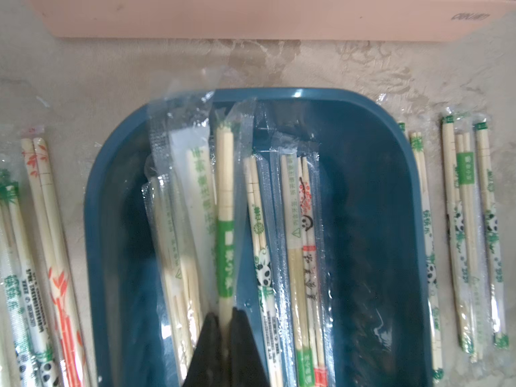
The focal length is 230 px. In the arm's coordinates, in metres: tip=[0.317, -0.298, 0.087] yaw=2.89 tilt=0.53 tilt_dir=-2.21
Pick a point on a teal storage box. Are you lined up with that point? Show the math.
Teal storage box: pixel (378, 244)
Where the gripper would land: (208, 277)
Error right in the image ≈ 0.101 m
Error up in the image ≈ 0.023 m
Image right, in the arm's axes = (cos(yaw), sin(yaw)) = (cos(2.89), sin(2.89)) = (-0.969, 0.249)
Image up, in the arm's axes = (-sin(yaw), cos(yaw)) = (-0.249, -0.969)
Move = error right × image right + error up × image up = 0.101 × (-0.969, 0.249) + 0.023 × (-0.249, -0.969) = (-0.104, 0.003) m
New position = tip + move = (0.317, -0.298) + (-0.104, 0.003) = (0.213, -0.295) m
Length of the move = √((-0.104)² + 0.003²) = 0.104 m
Lined up (within 0.02 m)? 0.104 ≥ 0.02, so no
